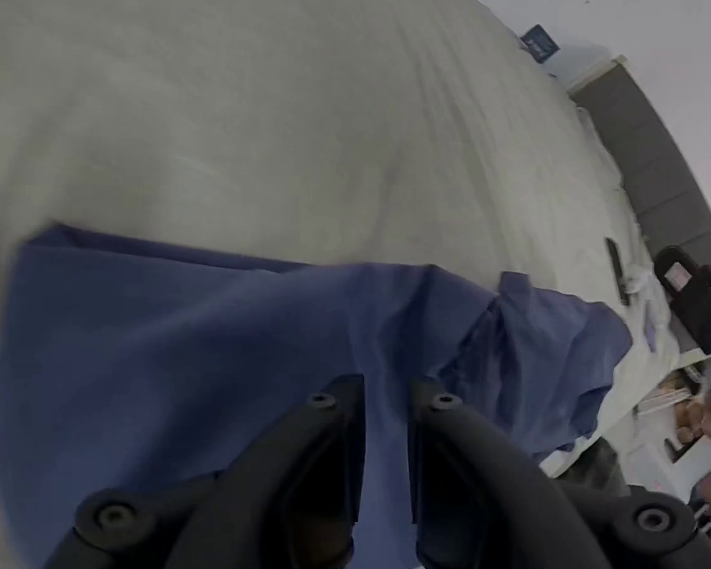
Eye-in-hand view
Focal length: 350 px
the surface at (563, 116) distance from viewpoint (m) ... 0.820
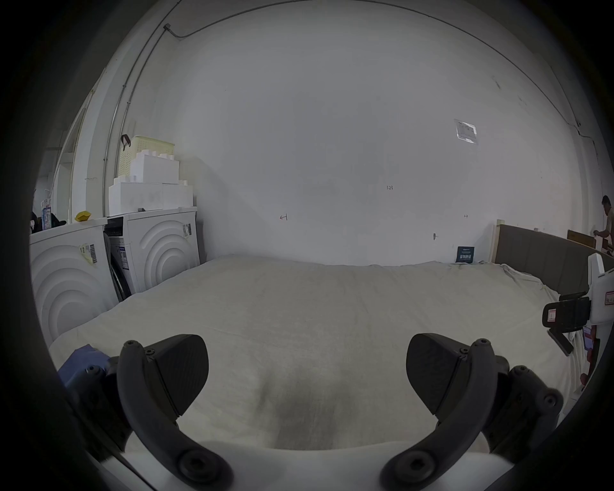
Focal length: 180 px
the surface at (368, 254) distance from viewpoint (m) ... 1.081
